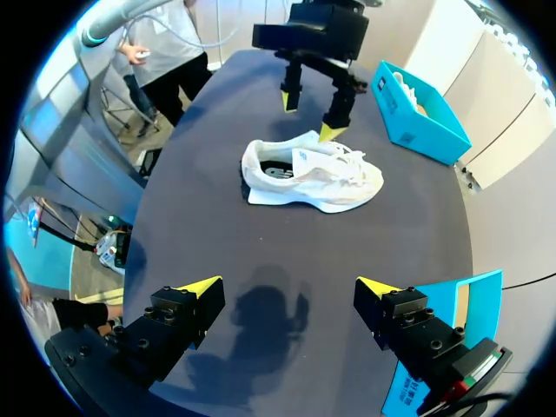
<question>Give me the depth of the sneaker at x=313, y=174. Round it.</question>
<answer>27 centimeters.</answer>
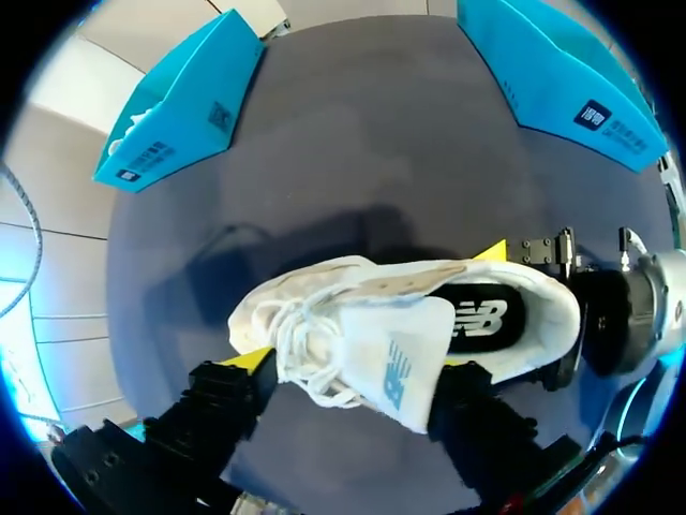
<question>Give me the depth of the dark insole at x=476, y=319. Round it.</question>
<answer>16 centimeters.</answer>
